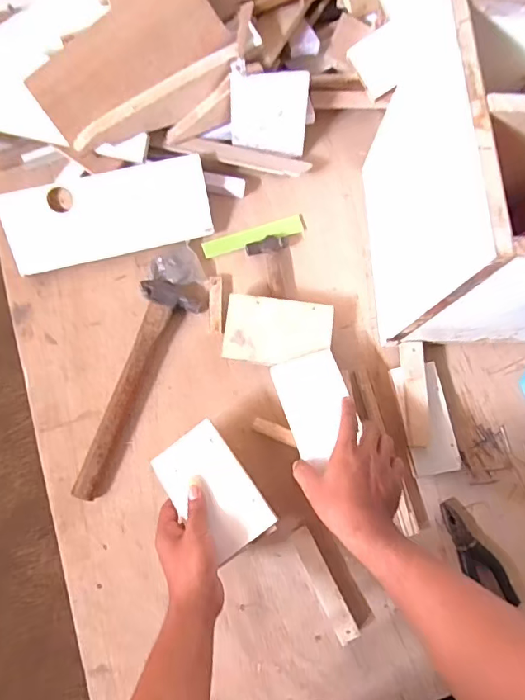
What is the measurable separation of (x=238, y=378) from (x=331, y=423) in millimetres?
144

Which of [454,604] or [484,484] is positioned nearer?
[454,604]

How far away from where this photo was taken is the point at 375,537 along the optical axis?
0.474m

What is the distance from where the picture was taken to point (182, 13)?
24.53 inches

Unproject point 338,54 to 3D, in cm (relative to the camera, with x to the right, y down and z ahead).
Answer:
(12.1, -46.8, 75.4)

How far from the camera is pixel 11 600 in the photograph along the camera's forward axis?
1211 mm

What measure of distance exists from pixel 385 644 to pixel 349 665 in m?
0.052

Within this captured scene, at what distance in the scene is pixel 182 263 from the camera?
68.2cm

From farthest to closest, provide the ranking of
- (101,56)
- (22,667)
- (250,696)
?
(22,667) > (101,56) > (250,696)

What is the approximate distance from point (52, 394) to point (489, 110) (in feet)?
1.985

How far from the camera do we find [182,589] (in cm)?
48.7

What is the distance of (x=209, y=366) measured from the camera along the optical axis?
662 mm

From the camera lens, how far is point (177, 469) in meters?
0.583

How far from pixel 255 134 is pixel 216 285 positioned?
0.234 meters

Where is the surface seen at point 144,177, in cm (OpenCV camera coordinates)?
(-17.0, -24.7, 68.3)

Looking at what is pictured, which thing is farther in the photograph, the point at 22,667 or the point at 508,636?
the point at 22,667

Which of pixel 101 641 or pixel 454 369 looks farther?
pixel 454 369

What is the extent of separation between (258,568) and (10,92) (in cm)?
73.7

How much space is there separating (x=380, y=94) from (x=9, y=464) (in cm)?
124.7

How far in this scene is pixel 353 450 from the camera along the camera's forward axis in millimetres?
537

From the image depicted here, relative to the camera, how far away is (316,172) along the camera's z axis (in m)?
0.739

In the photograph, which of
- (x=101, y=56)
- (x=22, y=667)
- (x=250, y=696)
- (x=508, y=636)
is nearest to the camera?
(x=508, y=636)

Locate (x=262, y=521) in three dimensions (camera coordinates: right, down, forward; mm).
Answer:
(0, 197, 547)
